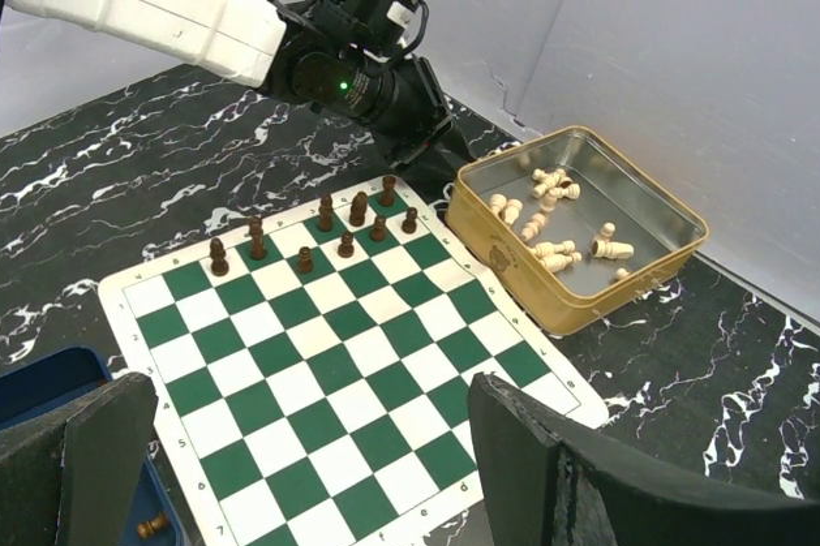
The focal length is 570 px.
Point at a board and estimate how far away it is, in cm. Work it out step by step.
Location: (314, 365)
Edge pixels: (170, 461), (518, 310)
Apparent span = √((518 − 170)² + (461 − 310)²) = 379 px
Actual span ≈ 33.0 cm
Depth = focal length × actual span ÷ apparent span = 570 × 33.0 ÷ 379 = 49.6 cm
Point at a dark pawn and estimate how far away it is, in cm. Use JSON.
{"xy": [411, 214], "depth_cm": 55.7}
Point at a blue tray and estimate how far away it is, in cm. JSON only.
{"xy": [42, 385], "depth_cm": 42.8}
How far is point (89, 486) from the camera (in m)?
0.110
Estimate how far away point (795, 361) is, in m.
0.513
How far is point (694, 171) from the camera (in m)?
0.567
